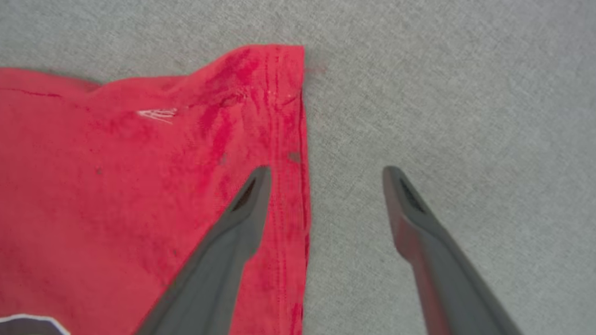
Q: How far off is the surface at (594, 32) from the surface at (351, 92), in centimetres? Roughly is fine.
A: Just about 17 centimetres.
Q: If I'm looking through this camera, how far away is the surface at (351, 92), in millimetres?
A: I'd estimate 154 millimetres.
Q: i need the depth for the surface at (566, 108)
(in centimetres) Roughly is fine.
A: Estimated at 16 centimetres.
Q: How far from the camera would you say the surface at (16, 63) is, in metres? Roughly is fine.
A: 0.15 metres or so.
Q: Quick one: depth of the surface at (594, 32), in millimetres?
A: Depth: 155 millimetres.
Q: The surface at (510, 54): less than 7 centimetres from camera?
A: no
